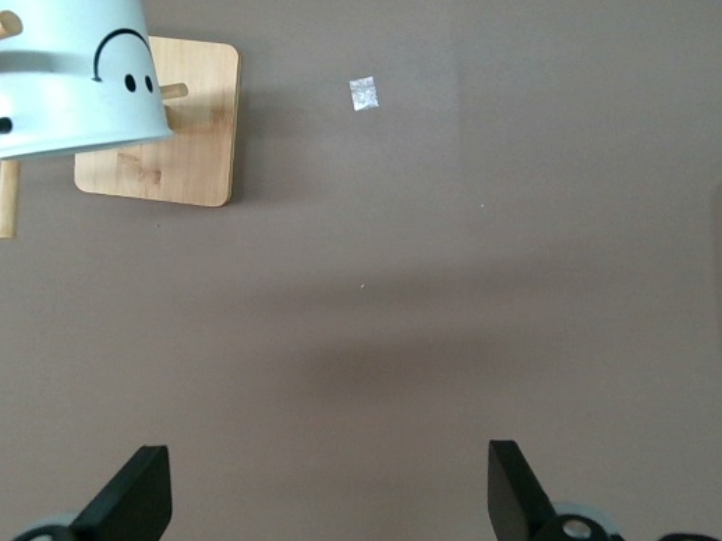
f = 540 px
With image x growing to the right, if the target is the small pale scrap @ [363, 94] and the gripper is at the cup @ [63, 57], is the error (target x minus gripper x) positive or negative? Format: JSON
=> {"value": "positive"}
Imagine a barrier running down the right edge of the frame. Which would be nearer to it sideways, the cup @ [63, 57] or the small pale scrap @ [363, 94]? Format: JSON
=> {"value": "the small pale scrap"}
